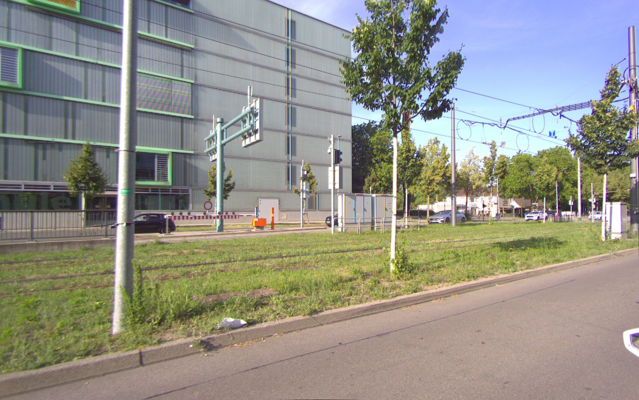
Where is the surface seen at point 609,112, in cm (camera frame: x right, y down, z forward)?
(1127, -339, 1284)

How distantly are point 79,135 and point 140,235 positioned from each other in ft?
57.1

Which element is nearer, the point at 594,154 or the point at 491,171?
the point at 594,154

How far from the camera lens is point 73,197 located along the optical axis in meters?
29.1

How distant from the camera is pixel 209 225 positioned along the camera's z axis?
30.2 meters

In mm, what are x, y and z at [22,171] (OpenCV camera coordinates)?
(-24855, -2488, 27214)

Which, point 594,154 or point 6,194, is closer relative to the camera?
point 594,154

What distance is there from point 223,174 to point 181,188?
15.6 ft

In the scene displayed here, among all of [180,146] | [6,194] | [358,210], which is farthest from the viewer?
[180,146]

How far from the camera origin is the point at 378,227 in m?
20.6

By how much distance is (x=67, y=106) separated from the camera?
94.8 feet

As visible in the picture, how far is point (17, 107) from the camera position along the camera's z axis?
2712 cm

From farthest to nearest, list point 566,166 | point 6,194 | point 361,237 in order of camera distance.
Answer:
point 566,166 → point 6,194 → point 361,237

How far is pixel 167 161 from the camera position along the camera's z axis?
32.9 meters

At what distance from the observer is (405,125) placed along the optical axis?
21.5 feet

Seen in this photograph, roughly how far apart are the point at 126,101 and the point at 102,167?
3237 centimetres

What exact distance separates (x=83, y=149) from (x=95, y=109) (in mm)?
6705

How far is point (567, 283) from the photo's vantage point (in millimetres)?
6421

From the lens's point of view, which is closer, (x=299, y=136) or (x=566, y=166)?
(x=299, y=136)

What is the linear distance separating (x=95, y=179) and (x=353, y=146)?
34.2m

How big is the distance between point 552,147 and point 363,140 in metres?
53.0

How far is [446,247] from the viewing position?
1195 centimetres

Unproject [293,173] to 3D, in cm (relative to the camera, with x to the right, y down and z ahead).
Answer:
(-363, -355, 4173)
